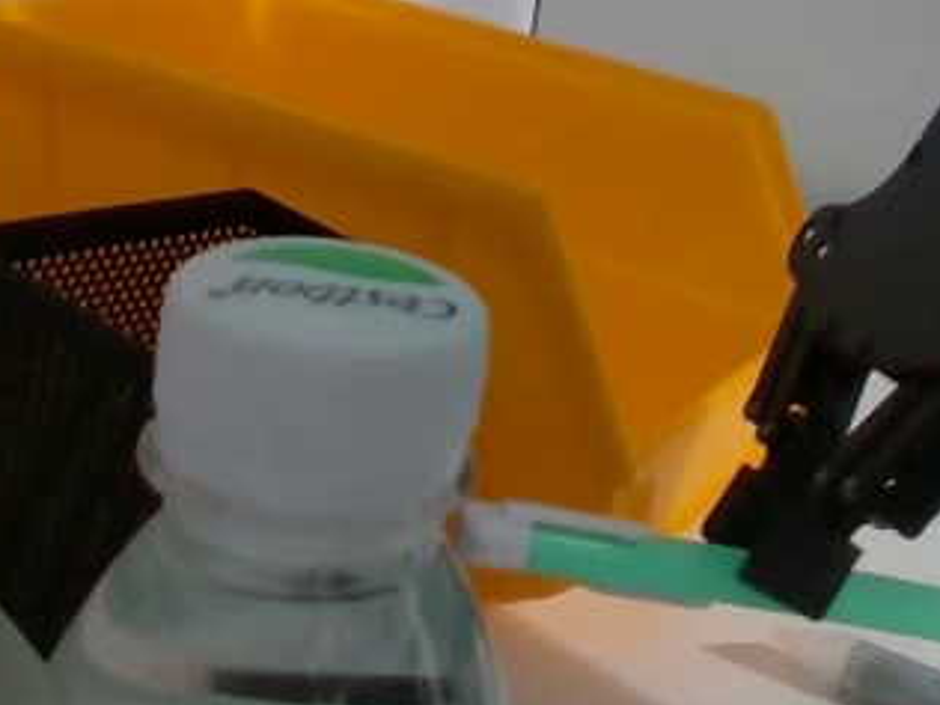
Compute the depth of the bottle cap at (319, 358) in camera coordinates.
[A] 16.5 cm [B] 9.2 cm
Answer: A
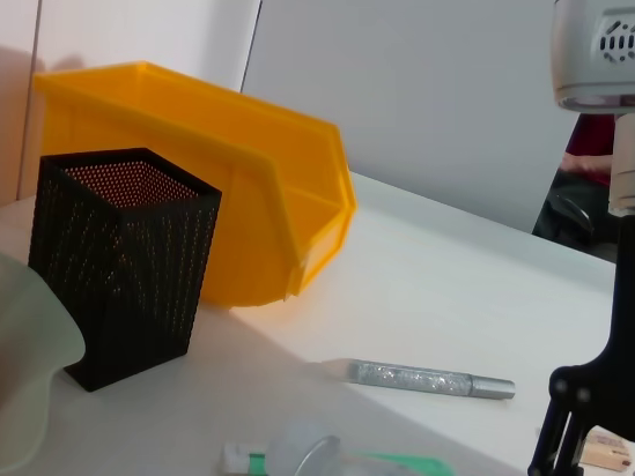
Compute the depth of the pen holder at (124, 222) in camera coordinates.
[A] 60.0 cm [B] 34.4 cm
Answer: B
